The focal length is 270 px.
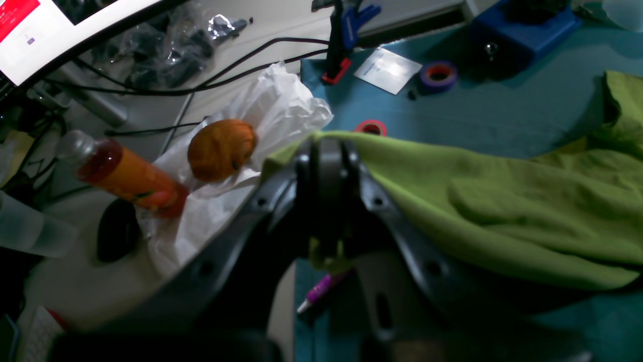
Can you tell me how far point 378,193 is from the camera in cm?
9.0

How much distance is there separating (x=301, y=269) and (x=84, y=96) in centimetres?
55.8

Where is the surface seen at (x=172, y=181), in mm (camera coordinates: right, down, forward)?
(-236, -4, 415)

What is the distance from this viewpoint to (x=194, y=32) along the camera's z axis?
0.63 metres

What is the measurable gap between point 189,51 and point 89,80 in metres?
0.20

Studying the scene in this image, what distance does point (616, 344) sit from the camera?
0.24 meters

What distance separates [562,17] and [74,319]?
2.785 ft

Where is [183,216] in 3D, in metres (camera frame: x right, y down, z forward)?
(-0.202, 0.047, 0.384)

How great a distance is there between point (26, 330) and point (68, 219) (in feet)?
0.66

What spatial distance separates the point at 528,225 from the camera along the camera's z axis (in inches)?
10.72

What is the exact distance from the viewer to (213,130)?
1.303 feet

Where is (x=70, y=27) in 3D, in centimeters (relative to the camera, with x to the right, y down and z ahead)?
(-36.9, -22.5, 38.4)

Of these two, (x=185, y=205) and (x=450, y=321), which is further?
(x=185, y=205)

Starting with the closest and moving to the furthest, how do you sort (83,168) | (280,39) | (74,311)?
1. (83,168)
2. (74,311)
3. (280,39)

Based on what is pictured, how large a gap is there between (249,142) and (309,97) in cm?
11.5

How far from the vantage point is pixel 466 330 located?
5.0 cm

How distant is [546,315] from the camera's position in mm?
261

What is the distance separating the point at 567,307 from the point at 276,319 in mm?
309

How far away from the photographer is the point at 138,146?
0.56 metres

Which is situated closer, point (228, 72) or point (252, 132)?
point (252, 132)

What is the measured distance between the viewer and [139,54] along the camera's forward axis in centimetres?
66.4

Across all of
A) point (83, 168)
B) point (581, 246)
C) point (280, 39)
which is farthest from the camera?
point (280, 39)

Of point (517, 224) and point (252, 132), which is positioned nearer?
point (517, 224)
